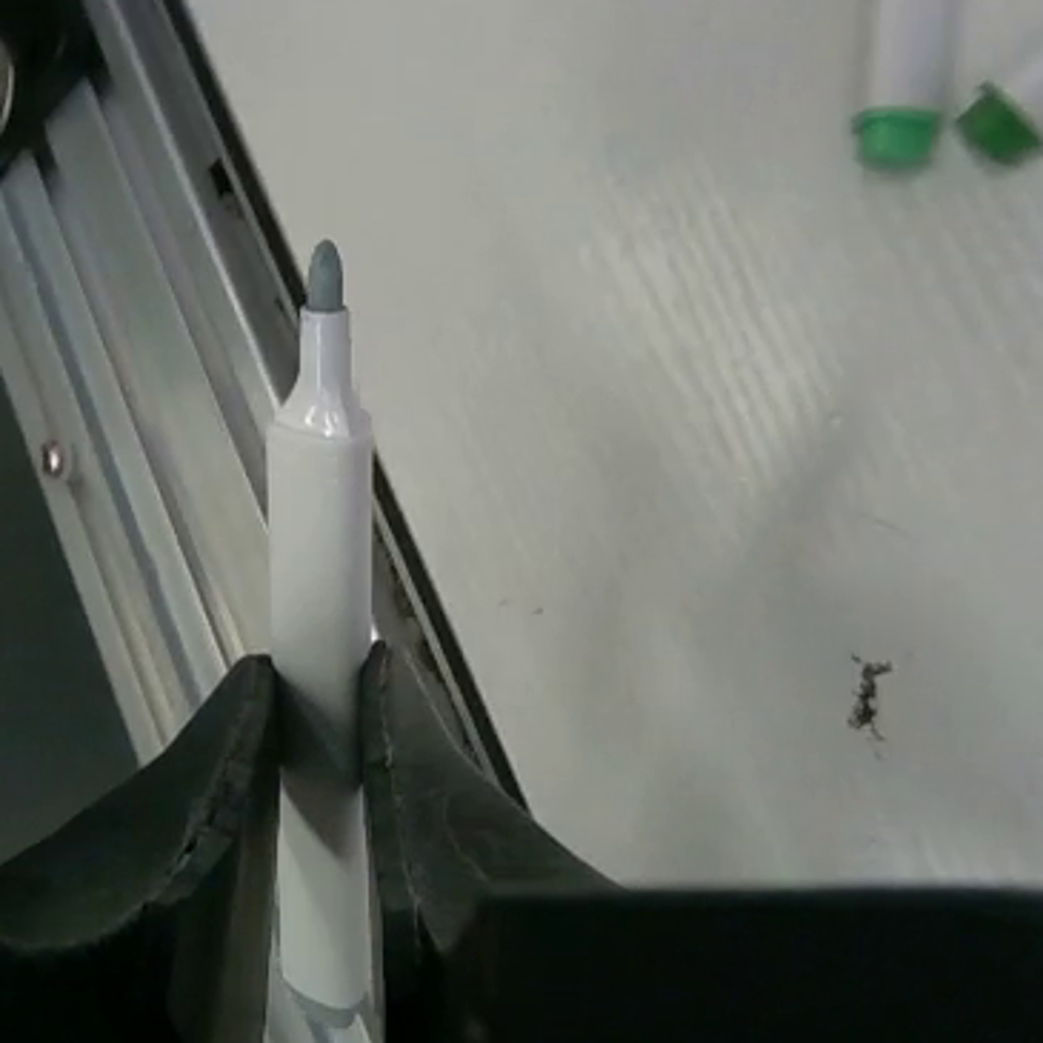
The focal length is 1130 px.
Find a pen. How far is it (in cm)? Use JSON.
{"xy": [318, 444], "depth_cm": 13.1}
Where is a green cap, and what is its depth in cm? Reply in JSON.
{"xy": [992, 124], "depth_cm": 16.1}
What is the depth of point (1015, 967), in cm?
3.3
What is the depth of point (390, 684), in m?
0.13
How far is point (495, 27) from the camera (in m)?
0.22
